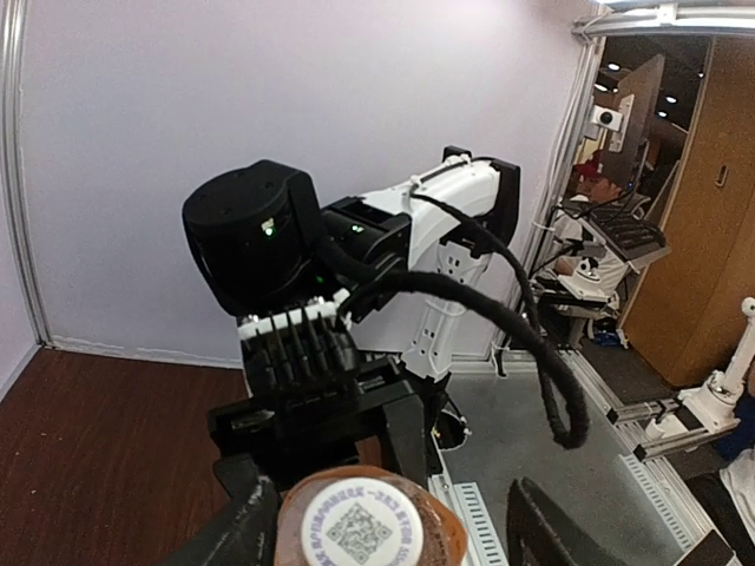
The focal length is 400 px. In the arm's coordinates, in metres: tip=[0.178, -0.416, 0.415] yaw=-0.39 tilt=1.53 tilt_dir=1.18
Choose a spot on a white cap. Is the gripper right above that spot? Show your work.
White cap: pixel (360, 531)
Going straight down, the gripper lands: below the picture
Gap right in the picture ≈ -0.009 m
Gap up in the picture ≈ -0.015 m (measured parallel to the ground, though from here the point appears above the landing spot)
Picture right, in the arm's axes = (cos(yaw), sin(yaw)) = (cos(-0.39), sin(-0.39)) = (0.925, -0.380)
Picture up, in the arm's axes = (-sin(yaw), cos(yaw)) = (0.380, 0.925)
Move = gap right * picture right + gap up * picture up = -0.009 * (0.925, -0.380) + (-0.015) * (0.380, 0.925) = (-0.014, -0.010) m
Target = tip + move = (0.178, -0.416) + (-0.014, -0.010) = (0.164, -0.426) m
Distance to move = sqrt((-0.014)^2 + (-0.010)^2) = 0.017 m
Lined up (within 0.02 m)? 0.017 < 0.02, so yes
